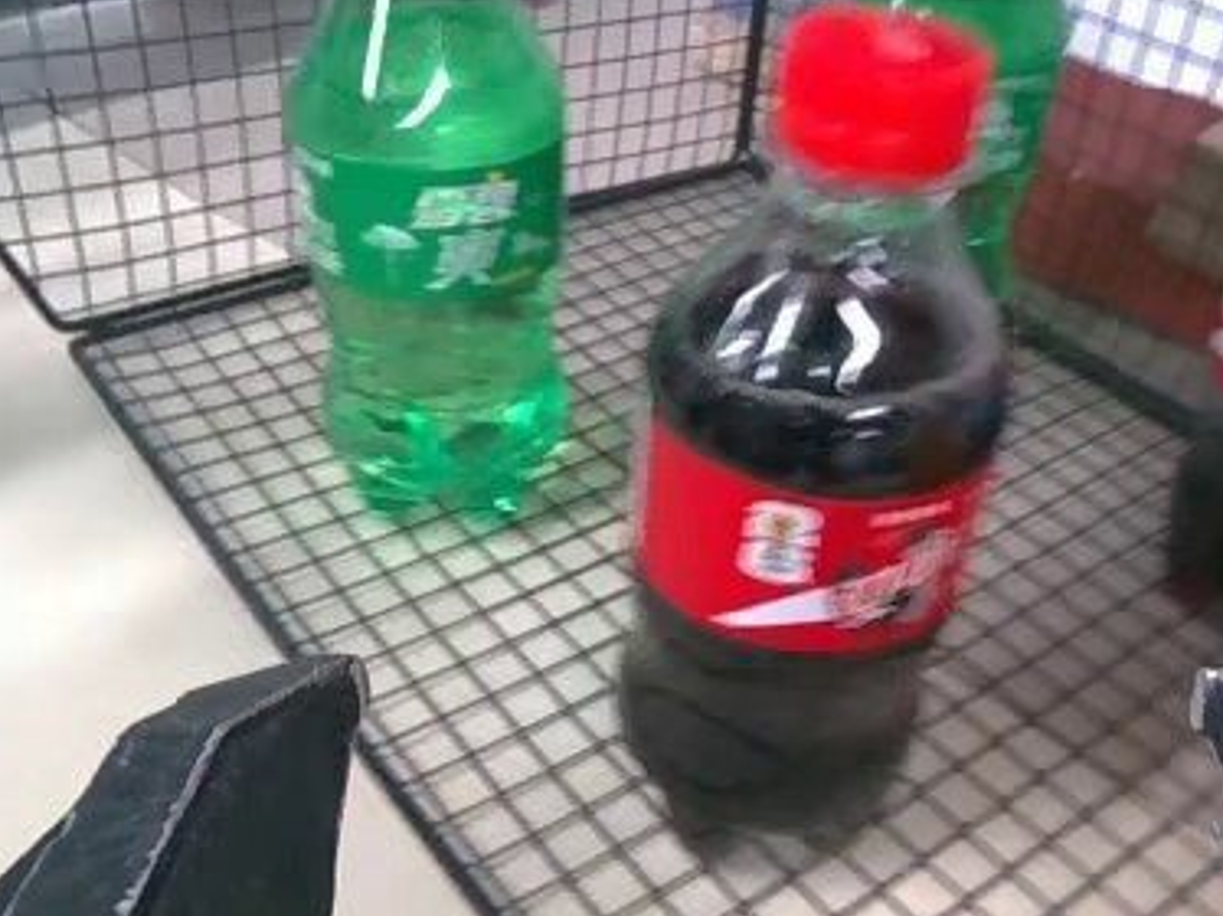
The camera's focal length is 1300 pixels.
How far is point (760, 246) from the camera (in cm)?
20.6
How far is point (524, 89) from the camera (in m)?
0.28
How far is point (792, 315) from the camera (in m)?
0.20
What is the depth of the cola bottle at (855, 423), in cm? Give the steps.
Actual size ≈ 5.8 cm
Edge pixels: (648, 406), (999, 436)
Size in the image = √((999 − 648)² + (436 − 406)²) = 352 px
Distance from the camera = focal length × actual size / size in the image = 1300 × 5.8 / 352 = 21.4 cm
